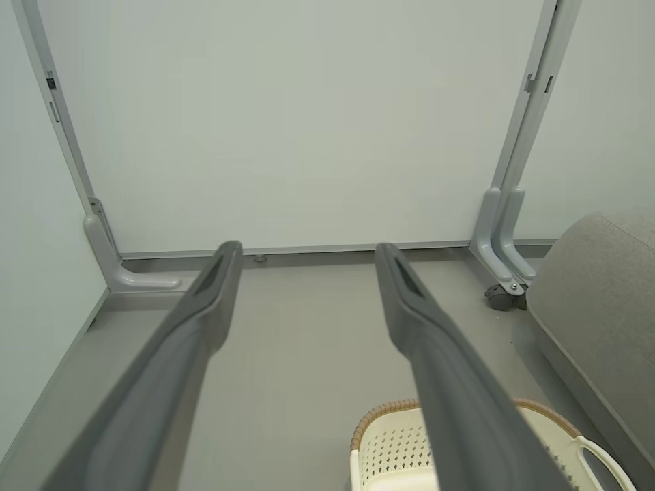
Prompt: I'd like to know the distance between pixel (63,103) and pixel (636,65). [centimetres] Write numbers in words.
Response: one hundred twenty-four centimetres

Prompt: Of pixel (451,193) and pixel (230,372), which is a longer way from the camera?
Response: pixel (451,193)

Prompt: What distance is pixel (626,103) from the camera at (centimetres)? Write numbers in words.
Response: eighty-one centimetres

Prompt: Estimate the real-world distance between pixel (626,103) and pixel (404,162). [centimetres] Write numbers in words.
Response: fifty-two centimetres

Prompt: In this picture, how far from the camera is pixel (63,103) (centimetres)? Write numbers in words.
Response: sixty-five centimetres

